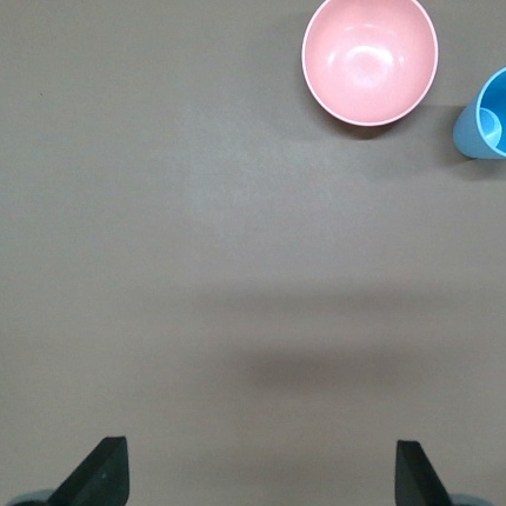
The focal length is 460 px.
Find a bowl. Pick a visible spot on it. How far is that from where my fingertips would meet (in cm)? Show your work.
Where the fingertips would meet: at (266, 450), depth ≈ 16.4 cm
Bowl: at (370, 53), depth ≈ 48.3 cm
Forward = object depth − fingertip depth = 48.3 − 16.4 = 31.9 cm
Right of the fingertips ≈ 9.0 cm
Down from the fingertips ≈ -30.6 cm
Distance = √(forward² + right² + down²) = √(31.9² + 9.0² + (-30.6)²) = 45.1 cm
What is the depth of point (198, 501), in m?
0.58
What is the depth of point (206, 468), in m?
0.57
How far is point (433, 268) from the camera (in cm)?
53.3
